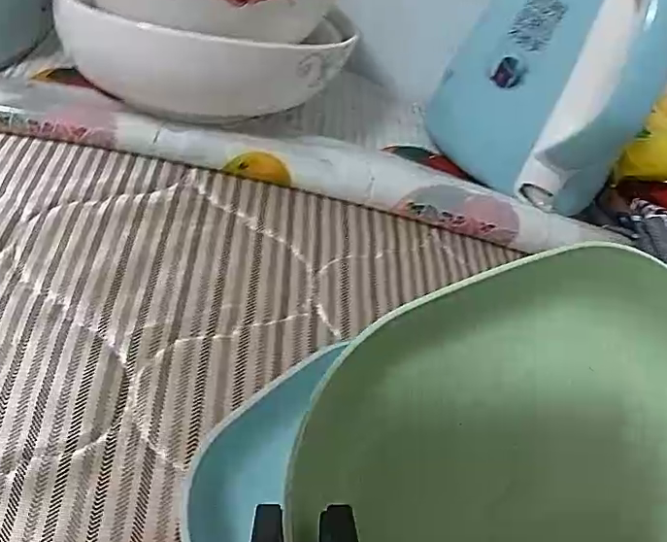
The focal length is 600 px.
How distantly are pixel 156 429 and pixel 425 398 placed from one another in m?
0.122

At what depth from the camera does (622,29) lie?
0.305 m

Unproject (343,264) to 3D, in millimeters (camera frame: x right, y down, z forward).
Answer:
(5, -3, 321)

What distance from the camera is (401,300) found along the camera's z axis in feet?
1.037

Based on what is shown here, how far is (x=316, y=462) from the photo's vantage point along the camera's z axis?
125 millimetres

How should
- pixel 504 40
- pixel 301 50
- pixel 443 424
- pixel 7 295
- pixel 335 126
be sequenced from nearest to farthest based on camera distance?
pixel 443 424 → pixel 7 295 → pixel 301 50 → pixel 504 40 → pixel 335 126

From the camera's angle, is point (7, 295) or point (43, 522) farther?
point (7, 295)

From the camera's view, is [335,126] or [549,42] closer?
[549,42]

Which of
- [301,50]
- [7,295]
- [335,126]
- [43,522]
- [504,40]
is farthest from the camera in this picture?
[335,126]

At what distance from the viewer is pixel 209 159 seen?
1.073 ft

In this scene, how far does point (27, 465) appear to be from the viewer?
7.55 inches

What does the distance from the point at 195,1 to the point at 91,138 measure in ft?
0.313

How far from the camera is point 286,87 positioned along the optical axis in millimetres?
324

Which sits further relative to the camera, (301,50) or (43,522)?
(301,50)

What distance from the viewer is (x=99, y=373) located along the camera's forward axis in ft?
0.750

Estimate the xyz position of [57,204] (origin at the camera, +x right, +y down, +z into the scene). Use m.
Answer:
(-0.142, -0.039, 0.286)

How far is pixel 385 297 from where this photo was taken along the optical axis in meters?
0.314

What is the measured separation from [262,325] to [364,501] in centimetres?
14.8

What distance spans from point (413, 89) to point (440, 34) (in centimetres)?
5.7

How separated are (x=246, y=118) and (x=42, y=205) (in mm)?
136

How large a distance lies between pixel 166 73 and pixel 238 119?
0.203ft

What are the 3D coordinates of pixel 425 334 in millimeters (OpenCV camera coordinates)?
(23, 15, 145)

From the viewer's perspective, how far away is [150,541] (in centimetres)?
18.9
